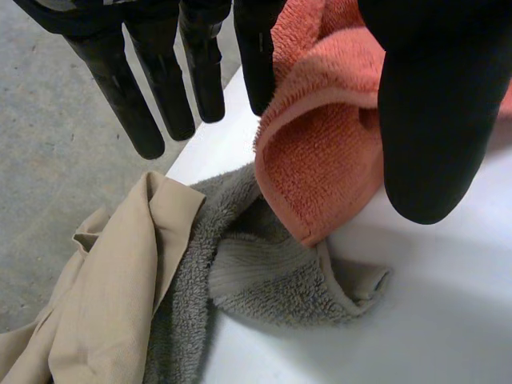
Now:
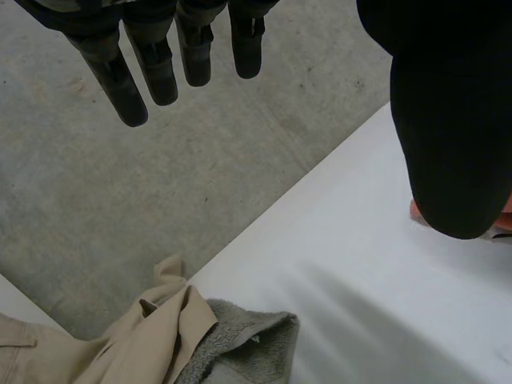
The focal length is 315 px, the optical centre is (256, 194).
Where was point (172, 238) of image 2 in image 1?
[88, 192]
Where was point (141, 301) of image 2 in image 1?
[76, 236]
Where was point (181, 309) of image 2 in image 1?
[148, 199]
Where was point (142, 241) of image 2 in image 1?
[49, 204]
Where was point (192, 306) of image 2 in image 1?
[162, 191]
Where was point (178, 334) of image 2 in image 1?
[156, 228]
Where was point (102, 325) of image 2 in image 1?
[24, 323]
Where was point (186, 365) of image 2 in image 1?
[182, 253]
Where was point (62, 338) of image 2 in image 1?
out of view
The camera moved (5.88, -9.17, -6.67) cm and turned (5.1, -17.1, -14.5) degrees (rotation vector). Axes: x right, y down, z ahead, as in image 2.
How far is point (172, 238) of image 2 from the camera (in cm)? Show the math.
Same point in image 1: (88, 192)
Lens distortion: small
Corrected for the turn = (88, 192) rotated by (-5.1, 17.1, 14.5) degrees = (196, 192)
Disparity in y = 192 − 238 = -46 px
Pixels from centre = 192 − 194 = -2 px
Depth = (focal length × move down − pixels from centre × move ahead) / disparity = (315 × (-9.17) − (-2) × (-6.67)) / (-46) = (-2888.55 − 13.34) / (-46) = -2901.89 / (-46) = 63.1 cm
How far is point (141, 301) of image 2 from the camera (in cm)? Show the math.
Same point in image 1: (76, 236)
Lens distortion: small
Corrected for the turn = (76, 236) rotated by (-5.1, 17.1, 14.5) degrees = (176, 228)
Disparity in y = 228 − 301 = -73 px
Pixels from centre = 228 − 194 = 34 px
Depth = (focal length × move down − pixels from centre × move ahead) / disparity = (315 × (-9.17) − 34 × (-6.67)) / (-73) = (-2888.55 − (-226.78)) / (-73) = -2661.77 / (-73) = 36.5 cm
